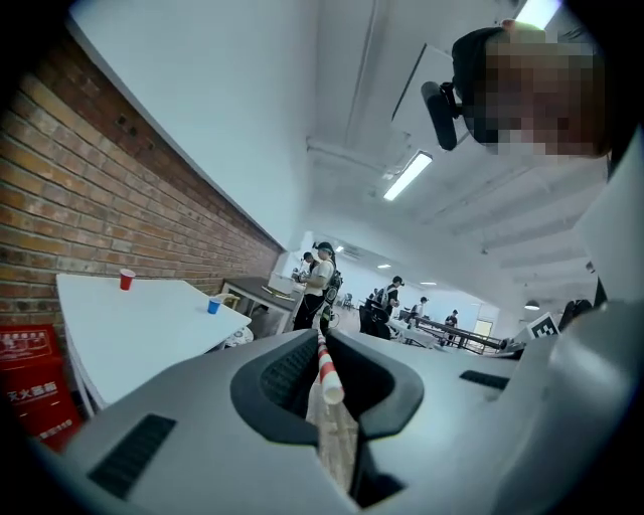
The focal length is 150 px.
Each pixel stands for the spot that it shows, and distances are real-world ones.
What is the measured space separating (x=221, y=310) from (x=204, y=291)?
2.154 ft

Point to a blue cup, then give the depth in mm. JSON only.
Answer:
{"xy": [213, 306], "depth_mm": 701}

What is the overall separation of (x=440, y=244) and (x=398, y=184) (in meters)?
2.62

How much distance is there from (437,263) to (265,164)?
14.830 feet

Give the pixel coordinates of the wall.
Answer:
(91, 200)

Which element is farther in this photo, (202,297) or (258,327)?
(258,327)

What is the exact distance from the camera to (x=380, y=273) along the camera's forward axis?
472.5cm

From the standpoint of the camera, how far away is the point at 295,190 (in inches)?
93.77

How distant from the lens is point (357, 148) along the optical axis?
2.19 meters

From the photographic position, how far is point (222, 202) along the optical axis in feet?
3.63

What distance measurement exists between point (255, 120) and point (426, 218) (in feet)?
13.71

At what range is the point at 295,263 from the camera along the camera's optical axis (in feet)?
13.41

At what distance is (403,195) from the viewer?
3.00m

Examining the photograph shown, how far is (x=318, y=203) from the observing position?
3.75 meters

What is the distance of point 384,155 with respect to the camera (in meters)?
2.12

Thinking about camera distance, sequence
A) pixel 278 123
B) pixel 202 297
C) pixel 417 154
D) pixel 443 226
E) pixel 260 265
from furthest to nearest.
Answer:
pixel 443 226, pixel 260 265, pixel 417 154, pixel 278 123, pixel 202 297

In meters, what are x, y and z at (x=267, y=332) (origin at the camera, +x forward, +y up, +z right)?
(2.344, -1.325, -0.922)

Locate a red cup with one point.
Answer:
[127,280]

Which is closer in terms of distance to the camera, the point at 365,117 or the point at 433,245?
the point at 365,117

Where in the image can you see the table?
[151,327]

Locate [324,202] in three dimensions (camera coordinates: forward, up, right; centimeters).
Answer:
(374.5, 132.2, 7.7)

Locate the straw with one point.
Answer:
(327,370)
